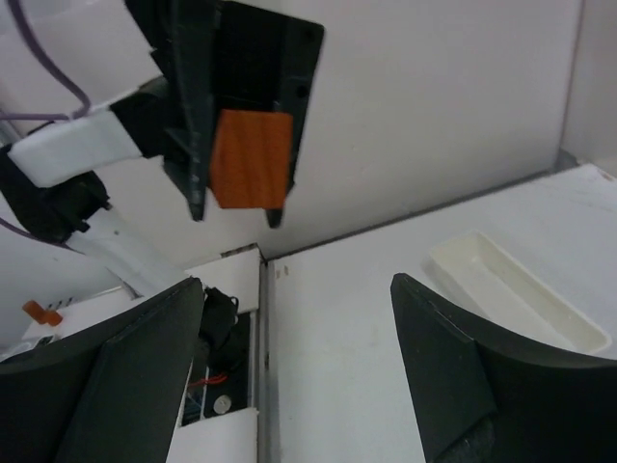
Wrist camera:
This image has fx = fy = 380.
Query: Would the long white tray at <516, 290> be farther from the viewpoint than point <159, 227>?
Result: No
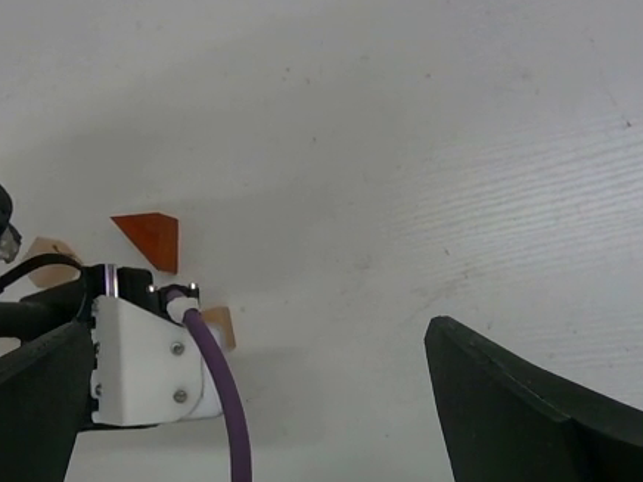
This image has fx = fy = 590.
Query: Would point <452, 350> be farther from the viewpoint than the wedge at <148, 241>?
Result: No
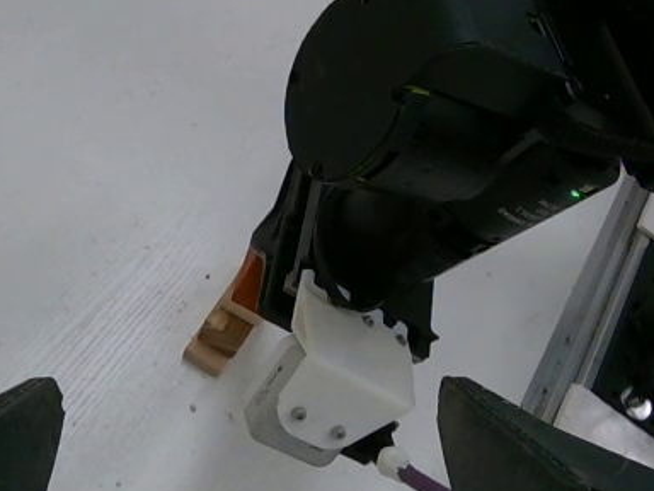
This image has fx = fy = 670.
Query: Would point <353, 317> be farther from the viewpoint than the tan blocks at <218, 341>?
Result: No
